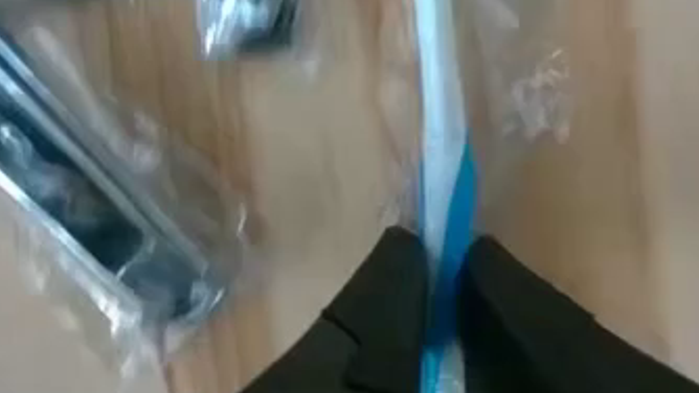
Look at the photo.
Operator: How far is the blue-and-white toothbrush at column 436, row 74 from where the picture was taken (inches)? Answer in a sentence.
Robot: The distance from the camera to the blue-and-white toothbrush at column 436, row 74 is 4.2 inches.
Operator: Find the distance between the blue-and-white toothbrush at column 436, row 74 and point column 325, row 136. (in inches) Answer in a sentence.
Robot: The real-world distance between the blue-and-white toothbrush at column 436, row 74 and point column 325, row 136 is approximately 0.8 inches.
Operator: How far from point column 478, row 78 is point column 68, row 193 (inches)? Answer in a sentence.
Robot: The real-world distance between point column 68, row 193 and point column 478, row 78 is approximately 2.7 inches.
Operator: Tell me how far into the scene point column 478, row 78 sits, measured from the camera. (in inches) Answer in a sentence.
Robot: In camera coordinates, point column 478, row 78 has a depth of 4.2 inches.
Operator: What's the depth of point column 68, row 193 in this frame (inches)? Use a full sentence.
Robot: The distance from the camera to point column 68, row 193 comes out to 4.4 inches.
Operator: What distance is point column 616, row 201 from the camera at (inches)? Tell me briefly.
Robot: Point column 616, row 201 is at a depth of 4.4 inches.
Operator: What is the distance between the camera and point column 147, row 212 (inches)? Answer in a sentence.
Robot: The z-distance from the camera to point column 147, row 212 is 4.4 inches.
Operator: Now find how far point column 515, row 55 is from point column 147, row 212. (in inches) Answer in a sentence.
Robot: The segment joining point column 147, row 212 and point column 515, row 55 has a length of 2.6 inches.
